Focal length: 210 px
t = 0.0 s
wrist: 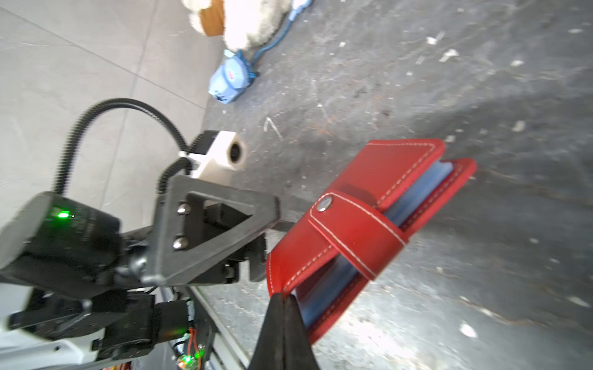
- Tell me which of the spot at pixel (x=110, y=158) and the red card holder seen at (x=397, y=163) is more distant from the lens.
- The spot at pixel (x=110, y=158)
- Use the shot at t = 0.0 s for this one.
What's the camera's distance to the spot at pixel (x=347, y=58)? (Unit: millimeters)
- About 262 millimeters
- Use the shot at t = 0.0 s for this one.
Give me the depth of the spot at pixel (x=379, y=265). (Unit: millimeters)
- About 75 millimeters
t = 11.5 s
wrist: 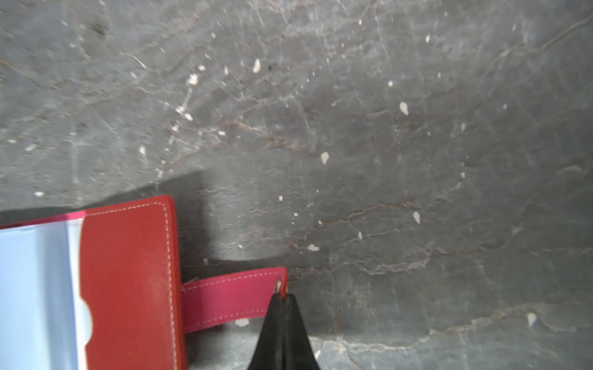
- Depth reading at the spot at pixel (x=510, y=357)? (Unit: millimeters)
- About 113 millimeters
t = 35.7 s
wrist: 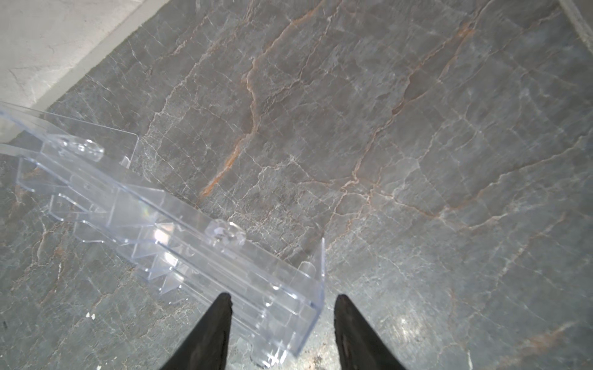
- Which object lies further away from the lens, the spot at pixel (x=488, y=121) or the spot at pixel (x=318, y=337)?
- The spot at pixel (x=318, y=337)
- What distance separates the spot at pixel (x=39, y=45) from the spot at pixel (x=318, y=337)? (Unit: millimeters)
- About 371 millimeters
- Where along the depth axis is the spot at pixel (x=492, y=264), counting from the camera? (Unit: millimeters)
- About 149 millimeters
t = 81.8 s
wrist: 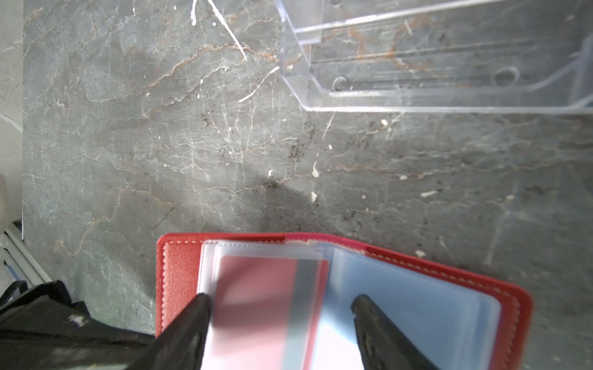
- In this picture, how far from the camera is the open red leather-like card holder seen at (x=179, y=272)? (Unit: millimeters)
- About 92 millimeters
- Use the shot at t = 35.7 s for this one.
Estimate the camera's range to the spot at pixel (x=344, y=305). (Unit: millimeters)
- About 84 millimeters
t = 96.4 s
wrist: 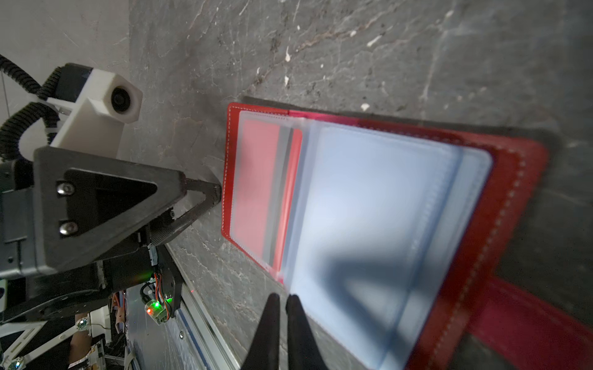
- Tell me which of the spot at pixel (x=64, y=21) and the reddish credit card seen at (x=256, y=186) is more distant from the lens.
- The spot at pixel (x=64, y=21)
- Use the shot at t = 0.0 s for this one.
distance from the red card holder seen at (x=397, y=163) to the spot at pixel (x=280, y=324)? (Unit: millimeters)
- About 78 millimeters
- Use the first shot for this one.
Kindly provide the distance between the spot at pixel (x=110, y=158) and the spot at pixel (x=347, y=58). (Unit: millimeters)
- About 637 millimeters
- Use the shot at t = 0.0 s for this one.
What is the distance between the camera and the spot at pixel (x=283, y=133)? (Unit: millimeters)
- About 327 millimeters
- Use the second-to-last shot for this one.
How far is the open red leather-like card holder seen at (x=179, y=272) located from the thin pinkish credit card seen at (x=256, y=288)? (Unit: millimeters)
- About 37 millimeters
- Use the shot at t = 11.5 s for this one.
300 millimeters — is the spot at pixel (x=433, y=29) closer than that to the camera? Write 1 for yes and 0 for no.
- 1
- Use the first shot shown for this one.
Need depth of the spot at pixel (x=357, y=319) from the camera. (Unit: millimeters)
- About 192 millimeters
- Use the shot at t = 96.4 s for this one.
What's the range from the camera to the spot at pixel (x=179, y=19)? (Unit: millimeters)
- About 233 millimeters
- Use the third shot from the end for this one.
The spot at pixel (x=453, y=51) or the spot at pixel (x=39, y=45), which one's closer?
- The spot at pixel (x=453, y=51)
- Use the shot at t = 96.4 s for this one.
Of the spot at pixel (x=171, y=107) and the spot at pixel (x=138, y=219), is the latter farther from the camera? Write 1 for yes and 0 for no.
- 0
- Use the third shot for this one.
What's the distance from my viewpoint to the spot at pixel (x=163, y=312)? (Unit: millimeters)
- About 205 millimeters
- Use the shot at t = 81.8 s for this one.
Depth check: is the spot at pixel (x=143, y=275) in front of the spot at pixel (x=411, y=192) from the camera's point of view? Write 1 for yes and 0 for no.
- 0
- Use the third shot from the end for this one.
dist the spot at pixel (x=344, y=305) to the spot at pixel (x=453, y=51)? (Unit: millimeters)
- About 181 millimeters
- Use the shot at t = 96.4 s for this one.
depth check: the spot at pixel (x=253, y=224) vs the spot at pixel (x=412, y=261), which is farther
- The spot at pixel (x=253, y=224)
